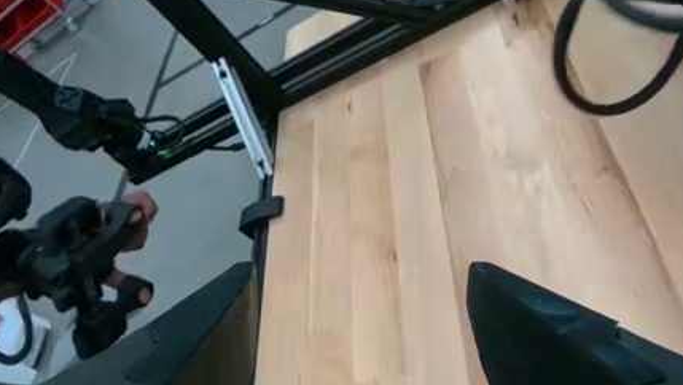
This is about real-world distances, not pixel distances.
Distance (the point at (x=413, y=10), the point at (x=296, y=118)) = 0.19 m
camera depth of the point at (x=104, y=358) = 0.06 m
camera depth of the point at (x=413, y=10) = 0.59 m
